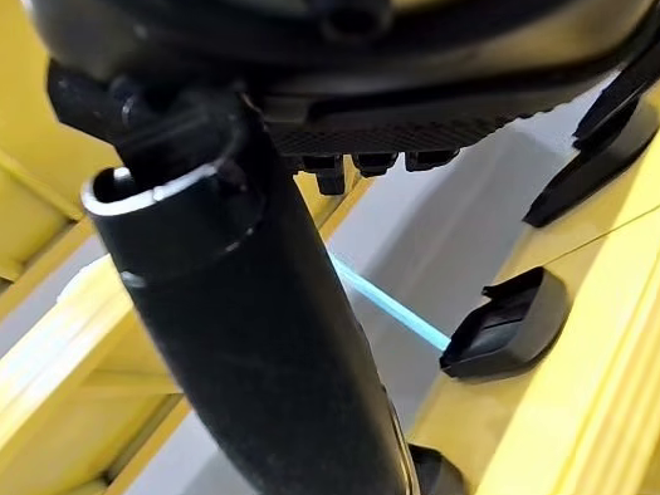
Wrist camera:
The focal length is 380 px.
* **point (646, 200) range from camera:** 16.0 in
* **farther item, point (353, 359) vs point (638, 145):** Point (638, 145)
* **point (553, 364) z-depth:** 14.7 in
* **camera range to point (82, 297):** 12.2 in
